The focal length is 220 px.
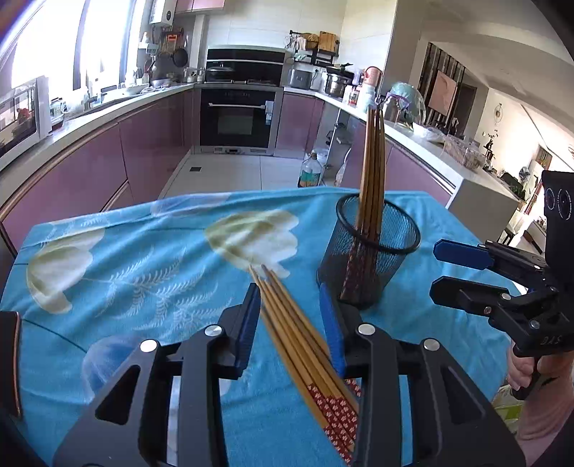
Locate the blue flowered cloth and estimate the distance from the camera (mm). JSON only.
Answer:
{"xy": [144, 273], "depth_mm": 209}

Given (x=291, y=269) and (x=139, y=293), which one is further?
(x=291, y=269)

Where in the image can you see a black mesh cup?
(373,259)

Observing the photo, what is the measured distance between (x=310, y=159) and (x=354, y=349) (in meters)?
1.760

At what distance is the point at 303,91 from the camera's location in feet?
6.186

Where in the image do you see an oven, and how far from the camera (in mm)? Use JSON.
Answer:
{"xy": [239, 115], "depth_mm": 1994}

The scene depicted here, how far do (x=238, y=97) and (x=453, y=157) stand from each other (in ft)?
6.393

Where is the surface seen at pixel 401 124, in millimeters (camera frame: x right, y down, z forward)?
(660, -633, 1064)

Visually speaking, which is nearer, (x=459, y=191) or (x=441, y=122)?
(x=459, y=191)

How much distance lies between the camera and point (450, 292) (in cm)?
10.1

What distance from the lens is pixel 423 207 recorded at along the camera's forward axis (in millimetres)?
452

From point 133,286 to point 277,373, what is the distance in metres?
0.173

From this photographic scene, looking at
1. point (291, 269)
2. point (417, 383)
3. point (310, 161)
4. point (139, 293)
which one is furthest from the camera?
point (310, 161)

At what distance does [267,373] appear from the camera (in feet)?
0.534

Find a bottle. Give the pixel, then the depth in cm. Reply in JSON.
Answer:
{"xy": [310, 172], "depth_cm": 173.9}

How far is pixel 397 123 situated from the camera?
110.7 centimetres

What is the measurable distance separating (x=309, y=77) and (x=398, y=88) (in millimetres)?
1068

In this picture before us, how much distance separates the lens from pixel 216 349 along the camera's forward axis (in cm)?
6.9

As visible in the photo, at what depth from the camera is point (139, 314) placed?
0.571 feet

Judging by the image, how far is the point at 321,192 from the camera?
391mm

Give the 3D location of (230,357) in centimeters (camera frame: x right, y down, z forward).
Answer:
(-2.1, 4.4, 6.7)
